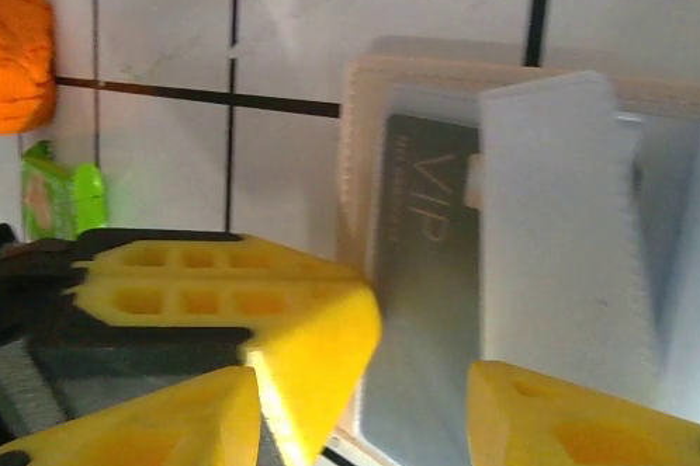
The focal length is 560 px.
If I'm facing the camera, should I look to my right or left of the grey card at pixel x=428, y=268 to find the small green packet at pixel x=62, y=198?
right

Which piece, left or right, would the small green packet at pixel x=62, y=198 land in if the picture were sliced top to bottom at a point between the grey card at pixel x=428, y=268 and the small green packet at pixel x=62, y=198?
left

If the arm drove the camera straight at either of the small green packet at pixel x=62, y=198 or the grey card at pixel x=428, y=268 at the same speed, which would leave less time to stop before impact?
the grey card

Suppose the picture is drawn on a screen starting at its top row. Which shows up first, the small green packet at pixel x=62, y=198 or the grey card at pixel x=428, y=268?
the small green packet

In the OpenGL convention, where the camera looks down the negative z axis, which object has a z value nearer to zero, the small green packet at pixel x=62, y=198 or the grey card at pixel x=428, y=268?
the grey card

